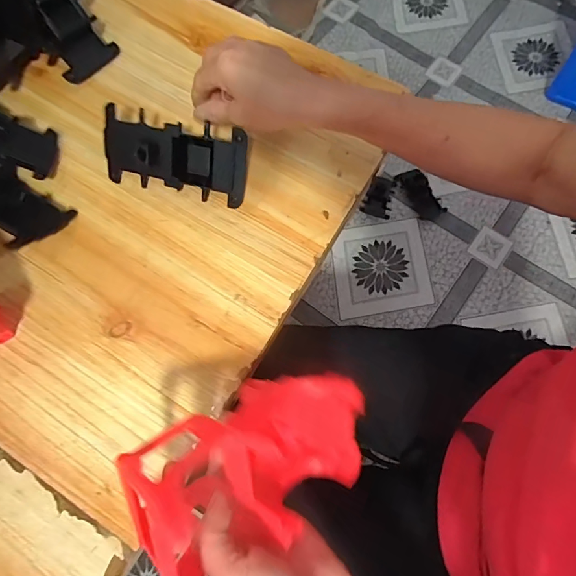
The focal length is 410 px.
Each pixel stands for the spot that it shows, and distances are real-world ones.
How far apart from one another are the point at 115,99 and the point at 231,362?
1.065ft

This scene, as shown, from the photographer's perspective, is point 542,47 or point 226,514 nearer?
point 226,514

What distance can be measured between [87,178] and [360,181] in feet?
0.94

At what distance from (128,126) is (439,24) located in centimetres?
118.0

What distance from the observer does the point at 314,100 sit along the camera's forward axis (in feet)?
1.09

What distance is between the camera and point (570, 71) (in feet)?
3.70

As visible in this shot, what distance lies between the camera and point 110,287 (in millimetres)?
388

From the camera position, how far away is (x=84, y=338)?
37.4 centimetres

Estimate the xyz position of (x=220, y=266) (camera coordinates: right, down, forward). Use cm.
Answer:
(-6.5, -2.1, 39.3)

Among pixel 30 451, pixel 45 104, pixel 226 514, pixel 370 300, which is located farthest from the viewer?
pixel 370 300

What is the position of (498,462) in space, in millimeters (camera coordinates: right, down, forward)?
(175, 145, 338)

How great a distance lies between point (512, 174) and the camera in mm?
350

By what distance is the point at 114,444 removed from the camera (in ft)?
1.13

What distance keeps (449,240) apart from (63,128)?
0.84m

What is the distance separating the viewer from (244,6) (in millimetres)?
1193

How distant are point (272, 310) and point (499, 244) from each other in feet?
2.65

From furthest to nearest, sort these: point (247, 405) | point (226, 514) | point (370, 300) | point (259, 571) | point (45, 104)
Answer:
1. point (370, 300)
2. point (45, 104)
3. point (247, 405)
4. point (226, 514)
5. point (259, 571)

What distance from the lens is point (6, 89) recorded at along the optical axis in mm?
461

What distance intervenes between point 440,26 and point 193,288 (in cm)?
124.0

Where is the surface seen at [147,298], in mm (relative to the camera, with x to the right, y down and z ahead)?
(-133, 10, 384)

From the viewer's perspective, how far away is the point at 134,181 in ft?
1.38

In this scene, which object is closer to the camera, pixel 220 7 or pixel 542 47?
pixel 220 7
